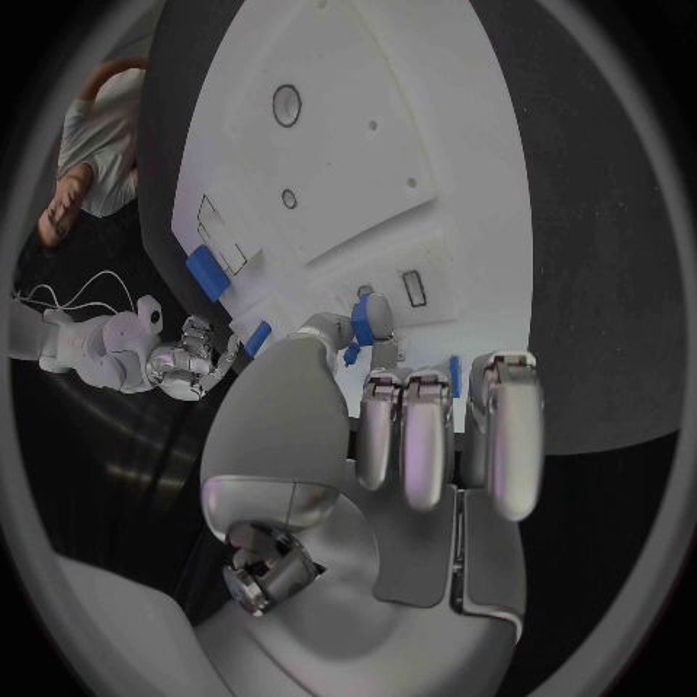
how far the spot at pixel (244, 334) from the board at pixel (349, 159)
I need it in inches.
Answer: I'd say 10.2 inches.
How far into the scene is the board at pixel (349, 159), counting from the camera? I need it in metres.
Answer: Estimated at 0.084 metres.
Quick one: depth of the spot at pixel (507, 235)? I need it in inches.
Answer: 3.1 inches, roughly.
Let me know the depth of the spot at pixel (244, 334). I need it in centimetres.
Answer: The spot at pixel (244, 334) sits about 27.5 centimetres away.
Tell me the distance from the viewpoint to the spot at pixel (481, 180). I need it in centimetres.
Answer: 7.0 centimetres.
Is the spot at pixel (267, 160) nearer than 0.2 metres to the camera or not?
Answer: Yes.
